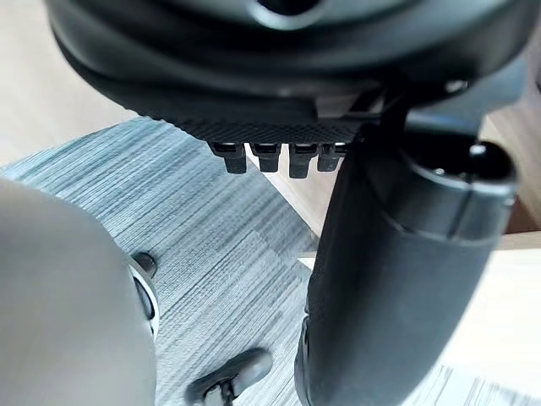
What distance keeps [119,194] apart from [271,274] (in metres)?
0.382

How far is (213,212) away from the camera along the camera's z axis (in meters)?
0.595

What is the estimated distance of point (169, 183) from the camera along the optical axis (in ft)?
1.871

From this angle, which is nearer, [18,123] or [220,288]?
[18,123]

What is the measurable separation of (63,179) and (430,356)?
0.657m

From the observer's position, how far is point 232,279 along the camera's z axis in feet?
1.924

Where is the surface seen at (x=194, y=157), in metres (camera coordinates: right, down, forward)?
(-0.207, -0.136, 0.600)

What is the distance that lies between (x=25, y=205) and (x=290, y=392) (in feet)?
2.100

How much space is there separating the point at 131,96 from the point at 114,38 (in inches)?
0.48

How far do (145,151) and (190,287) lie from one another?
0.316 meters

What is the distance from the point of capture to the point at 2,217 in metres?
0.125

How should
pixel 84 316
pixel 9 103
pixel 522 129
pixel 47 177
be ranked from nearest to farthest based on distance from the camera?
pixel 84 316 < pixel 522 129 < pixel 9 103 < pixel 47 177

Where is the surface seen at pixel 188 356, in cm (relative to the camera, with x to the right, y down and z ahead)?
(-19.6, 29.5, 52.7)

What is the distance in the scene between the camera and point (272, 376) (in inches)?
22.91

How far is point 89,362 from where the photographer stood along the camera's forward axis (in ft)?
0.382

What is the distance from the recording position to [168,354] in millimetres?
515

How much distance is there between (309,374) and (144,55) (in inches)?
3.21

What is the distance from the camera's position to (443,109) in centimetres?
4.5

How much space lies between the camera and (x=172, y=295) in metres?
0.536

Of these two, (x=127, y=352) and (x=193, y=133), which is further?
(x=127, y=352)

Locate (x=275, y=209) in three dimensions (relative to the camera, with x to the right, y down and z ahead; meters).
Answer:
(-0.015, -0.015, 0.655)

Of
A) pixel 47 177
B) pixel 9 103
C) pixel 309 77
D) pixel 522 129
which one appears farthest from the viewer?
pixel 47 177

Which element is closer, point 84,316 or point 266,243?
point 84,316
